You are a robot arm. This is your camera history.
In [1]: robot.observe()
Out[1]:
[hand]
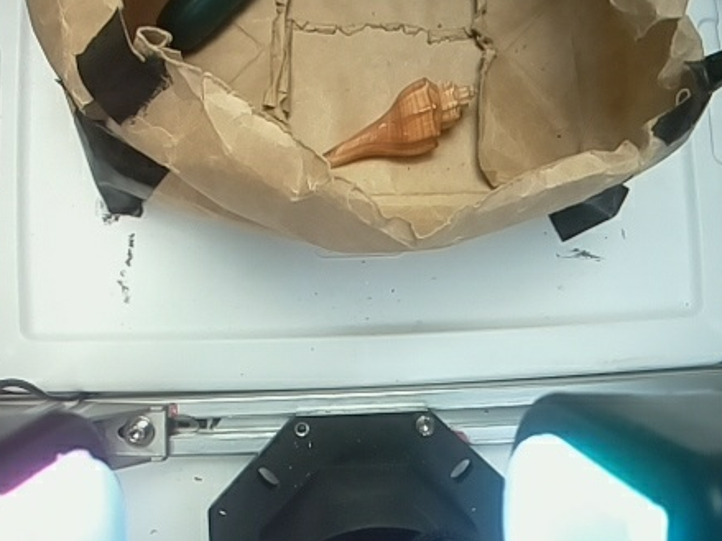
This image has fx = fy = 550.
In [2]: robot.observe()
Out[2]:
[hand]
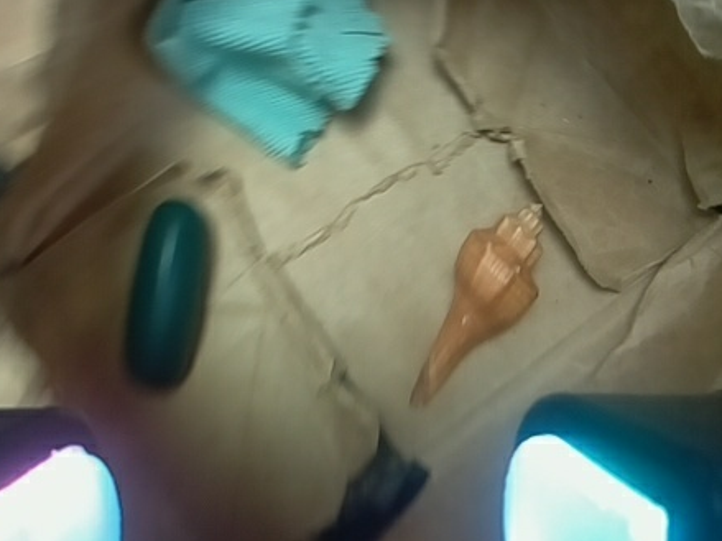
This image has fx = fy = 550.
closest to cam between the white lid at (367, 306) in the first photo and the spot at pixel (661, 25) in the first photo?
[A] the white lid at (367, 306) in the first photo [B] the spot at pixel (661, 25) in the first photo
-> [B] the spot at pixel (661, 25) in the first photo
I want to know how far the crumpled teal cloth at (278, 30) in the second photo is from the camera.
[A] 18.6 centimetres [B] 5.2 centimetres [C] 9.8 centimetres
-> [A] 18.6 centimetres
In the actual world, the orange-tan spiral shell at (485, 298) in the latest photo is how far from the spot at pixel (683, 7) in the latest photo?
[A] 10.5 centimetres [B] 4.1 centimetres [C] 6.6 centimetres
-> [A] 10.5 centimetres
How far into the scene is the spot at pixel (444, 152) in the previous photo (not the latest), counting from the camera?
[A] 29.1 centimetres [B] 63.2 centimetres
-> [A] 29.1 centimetres
